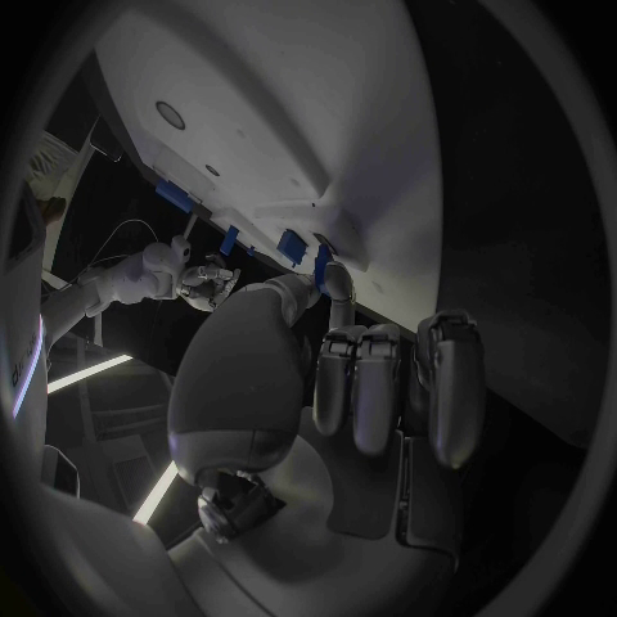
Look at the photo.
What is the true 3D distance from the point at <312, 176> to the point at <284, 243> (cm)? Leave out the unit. 7
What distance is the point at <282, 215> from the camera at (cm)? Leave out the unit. 12
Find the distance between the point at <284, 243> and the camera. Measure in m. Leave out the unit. 0.14
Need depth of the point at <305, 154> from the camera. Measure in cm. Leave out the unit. 6
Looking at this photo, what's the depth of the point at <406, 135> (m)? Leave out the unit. 0.04
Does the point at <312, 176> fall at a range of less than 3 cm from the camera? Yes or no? no
